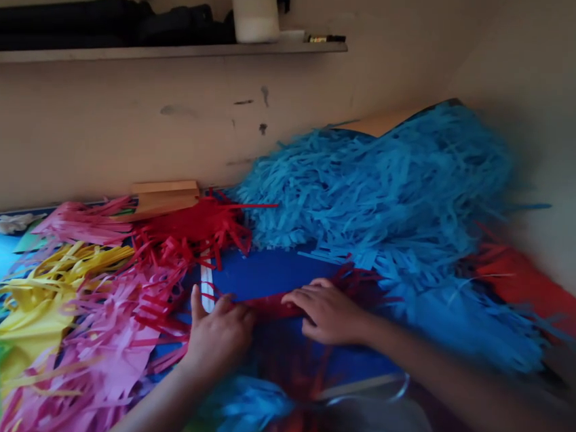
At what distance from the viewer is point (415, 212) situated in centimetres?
43.8

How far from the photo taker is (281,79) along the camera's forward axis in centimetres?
41.2

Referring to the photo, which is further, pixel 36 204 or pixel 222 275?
pixel 36 204

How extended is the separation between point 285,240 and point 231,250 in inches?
4.92

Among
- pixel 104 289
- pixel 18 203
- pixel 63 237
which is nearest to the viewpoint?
pixel 104 289

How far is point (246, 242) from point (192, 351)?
256mm

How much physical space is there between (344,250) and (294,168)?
251 mm

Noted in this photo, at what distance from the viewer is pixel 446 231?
16.86 inches

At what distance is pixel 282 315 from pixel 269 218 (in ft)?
0.811

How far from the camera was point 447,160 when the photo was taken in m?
0.371

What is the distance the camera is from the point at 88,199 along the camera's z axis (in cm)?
54.9

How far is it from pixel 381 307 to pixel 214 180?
0.548 meters

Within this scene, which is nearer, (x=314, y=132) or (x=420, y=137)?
(x=420, y=137)

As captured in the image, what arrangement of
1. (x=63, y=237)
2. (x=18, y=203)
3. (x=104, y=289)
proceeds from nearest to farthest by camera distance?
(x=104, y=289) < (x=63, y=237) < (x=18, y=203)

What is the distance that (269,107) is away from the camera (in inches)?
18.01

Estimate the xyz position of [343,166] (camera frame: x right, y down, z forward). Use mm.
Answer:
(108, -132, 434)

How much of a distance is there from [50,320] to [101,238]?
0.208 m

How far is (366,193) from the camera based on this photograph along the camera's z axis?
0.429 metres

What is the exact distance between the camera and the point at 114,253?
431mm

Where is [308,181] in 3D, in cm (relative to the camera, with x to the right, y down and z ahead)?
(4.0, -9.8, 45.2)

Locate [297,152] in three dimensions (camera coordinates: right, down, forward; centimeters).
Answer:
(1.8, -17.9, 45.2)

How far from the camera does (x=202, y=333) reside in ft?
0.956

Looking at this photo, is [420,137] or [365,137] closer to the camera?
[420,137]
